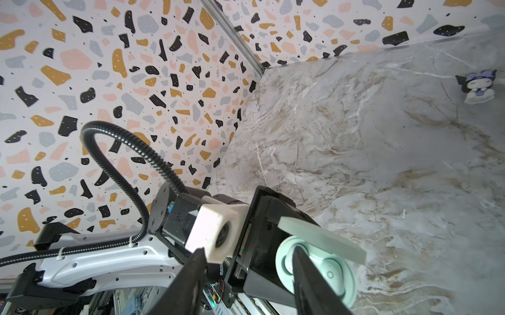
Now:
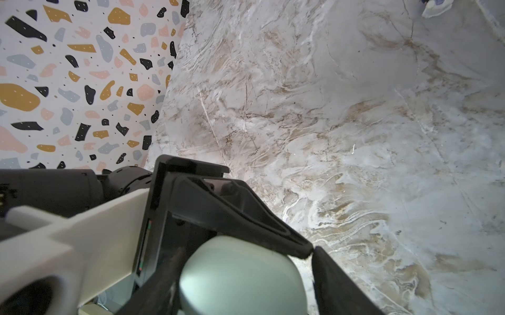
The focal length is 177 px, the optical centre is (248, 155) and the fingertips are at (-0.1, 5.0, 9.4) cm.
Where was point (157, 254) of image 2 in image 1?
[255, 243]
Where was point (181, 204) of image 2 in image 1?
[274, 213]
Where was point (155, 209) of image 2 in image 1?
[253, 216]
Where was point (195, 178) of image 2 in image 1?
[282, 201]
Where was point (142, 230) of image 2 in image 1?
[241, 232]
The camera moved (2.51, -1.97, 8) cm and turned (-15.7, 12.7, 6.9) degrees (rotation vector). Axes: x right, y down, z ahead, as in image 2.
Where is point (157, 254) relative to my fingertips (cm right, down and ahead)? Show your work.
Same point in image 1: (255, 243)
Lens distortion: small
With the camera's turn undone = (255, 243) rotated by (15.7, -12.7, -6.9) degrees = (223, 190)
Disparity in x = 223 - 157 = 66 px
Pixels from centre = 223 - 248 = -25 px
Depth = (focal length * move right - pixels from centre * move ahead) / disparity = (177 * 2.51 - (-25) * 8) / 66 = (444.27 - (-200)) / 66 = 644.27 / 66 = 9.8 cm
Right of the camera: about -5.1 cm
Down from the camera: about 5.1 cm
From the fingertips = (right, down, depth) - fingertips = (-5.1, 5.1, 9.8) - (-0.1, 5.0, 9.4) = (-5.0, 0.1, 0.4) cm
Between the fingers? maybe
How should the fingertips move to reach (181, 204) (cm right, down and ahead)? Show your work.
Same point in image 1: (274, 213)
Lens distortion: small
With the camera's turn undone = (274, 213) rotated by (15.7, -12.7, -6.9) degrees = (238, 161)
Disparity in x = 238 - 181 = 57 px
Pixels from centre = 238 - 248 = -10 px
Depth = (focal length * move right - pixels from centre * move ahead) / disparity = (177 * 2.51 - (-10) * 8) / 57 = (444.27 - (-80)) / 57 = 524.27 / 57 = 9.2 cm
Right of the camera = (x - centre x) * depth / focal length = (181 - 248) * 9.2 / 177 = -3.5 cm
Down from the camera = (y - centre y) * depth / focal length = (204 - 155) * 9.2 / 177 = 2.5 cm
From the fingertips = (right, down, depth) - fingertips = (-3.5, 2.5, 9.2) - (-0.1, 5.0, 9.4) = (-3.4, -2.5, -0.2) cm
Between the fingers? no
